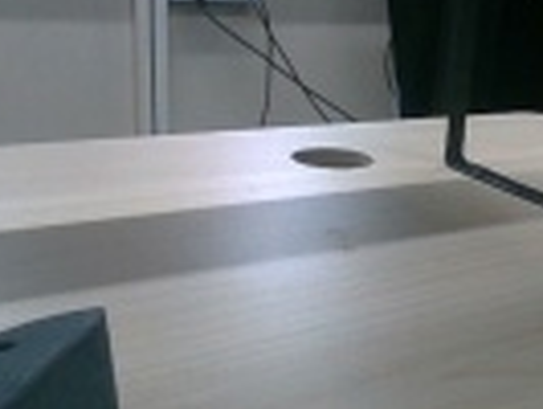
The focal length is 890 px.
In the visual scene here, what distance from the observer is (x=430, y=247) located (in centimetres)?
42.0

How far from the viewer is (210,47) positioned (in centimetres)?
187.6

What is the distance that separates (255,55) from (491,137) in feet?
4.235

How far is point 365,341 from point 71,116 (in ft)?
5.030

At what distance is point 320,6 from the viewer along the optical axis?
197.3 cm

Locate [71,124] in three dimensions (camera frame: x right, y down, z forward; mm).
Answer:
(-357, -145, 1793)

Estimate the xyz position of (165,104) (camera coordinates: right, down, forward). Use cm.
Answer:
(-19.3, -19.2, 183.8)

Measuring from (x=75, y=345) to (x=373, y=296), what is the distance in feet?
0.906

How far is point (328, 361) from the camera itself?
305 mm

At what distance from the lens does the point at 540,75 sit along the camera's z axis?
1608mm

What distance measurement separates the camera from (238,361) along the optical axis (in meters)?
0.304

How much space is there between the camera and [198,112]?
1901 millimetres

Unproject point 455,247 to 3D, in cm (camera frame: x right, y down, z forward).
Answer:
(8.9, 2.1, 42.2)

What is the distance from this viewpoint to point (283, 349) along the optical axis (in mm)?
314

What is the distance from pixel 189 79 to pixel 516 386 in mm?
1631

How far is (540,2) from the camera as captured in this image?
5.224 feet
